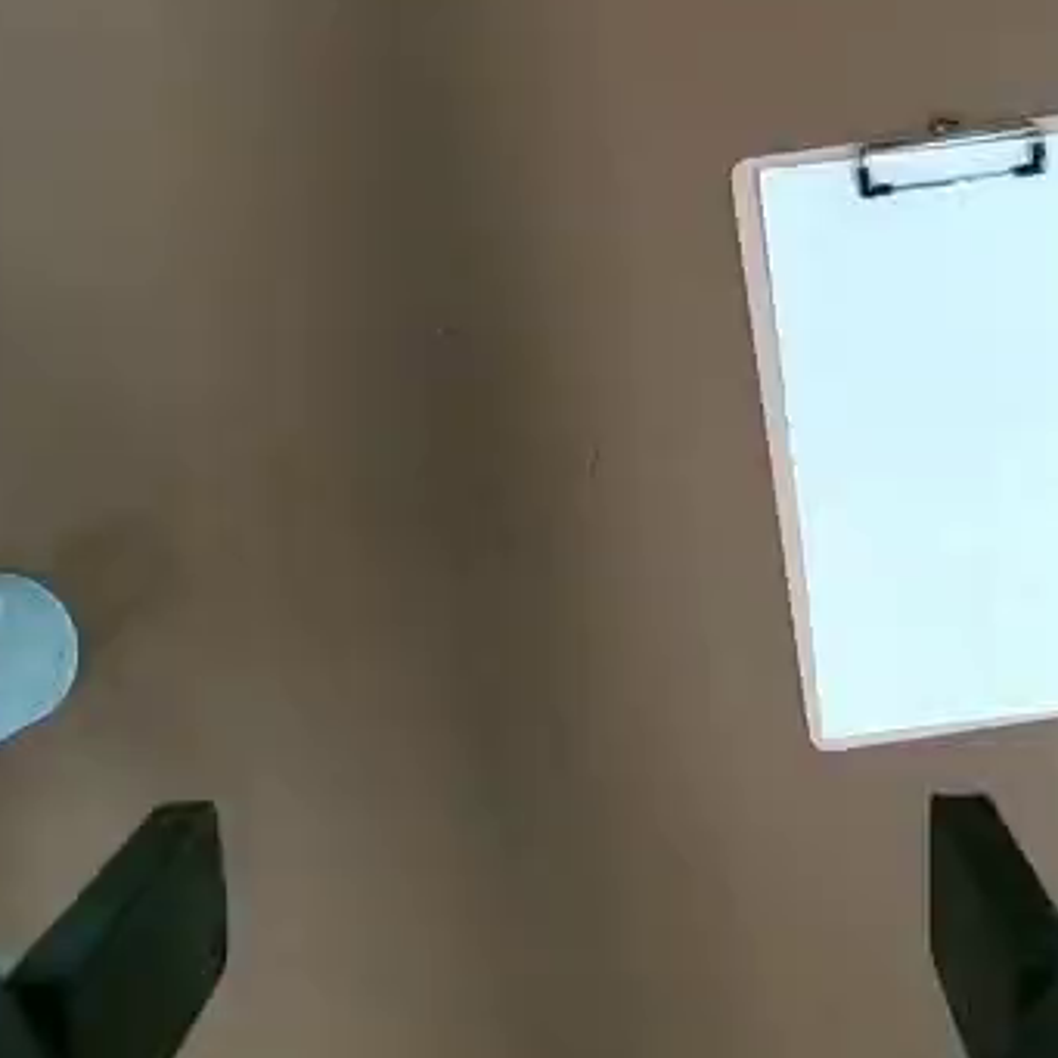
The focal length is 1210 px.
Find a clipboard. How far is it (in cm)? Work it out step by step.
Location: (969, 286)
Endpoints: (946, 121), (1025, 717)
Span in pixels = sqrt((1025 - 946)**2 + (717 - 121)**2) = 601 px
Actual span ~ 31.3 cm
Depth = focal length * actual span / span in pixels = 1210 * 31.3 / 601 = 63.0 cm
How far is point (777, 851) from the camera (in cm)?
63.0
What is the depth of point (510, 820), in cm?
62.9
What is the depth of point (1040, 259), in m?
0.618
